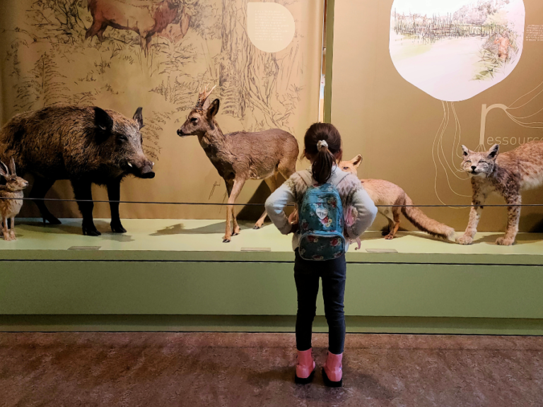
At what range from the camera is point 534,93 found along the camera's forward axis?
9.69ft

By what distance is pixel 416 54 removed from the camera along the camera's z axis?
9.55ft

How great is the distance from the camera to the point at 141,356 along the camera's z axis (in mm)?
2259

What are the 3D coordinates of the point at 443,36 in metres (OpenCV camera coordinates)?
(1.15, -1.12, 2.88)

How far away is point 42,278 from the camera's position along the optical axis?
247 centimetres

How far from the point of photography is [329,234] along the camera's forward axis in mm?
1774

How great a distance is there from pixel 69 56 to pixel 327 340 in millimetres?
2672

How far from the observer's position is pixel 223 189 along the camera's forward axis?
3.34 meters

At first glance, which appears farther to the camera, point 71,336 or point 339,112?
point 339,112

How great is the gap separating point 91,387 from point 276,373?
0.86 m

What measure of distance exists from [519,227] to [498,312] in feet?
2.94

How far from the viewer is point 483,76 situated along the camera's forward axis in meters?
2.92

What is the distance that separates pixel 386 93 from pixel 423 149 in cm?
47

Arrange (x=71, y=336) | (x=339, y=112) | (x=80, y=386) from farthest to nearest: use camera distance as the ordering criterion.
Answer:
(x=339, y=112) > (x=71, y=336) > (x=80, y=386)

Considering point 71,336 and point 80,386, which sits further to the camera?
point 71,336

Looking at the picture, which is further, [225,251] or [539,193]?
[539,193]

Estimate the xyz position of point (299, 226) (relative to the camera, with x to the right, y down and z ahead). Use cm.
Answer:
(12, 10, 185)

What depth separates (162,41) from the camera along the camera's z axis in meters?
3.12

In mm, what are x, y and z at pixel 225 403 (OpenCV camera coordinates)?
(-201, 867, 1851)

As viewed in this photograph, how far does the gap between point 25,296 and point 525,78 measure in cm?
348

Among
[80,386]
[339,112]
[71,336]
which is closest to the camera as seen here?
[80,386]

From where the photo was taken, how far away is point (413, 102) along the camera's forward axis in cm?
296

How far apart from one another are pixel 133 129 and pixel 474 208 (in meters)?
2.28
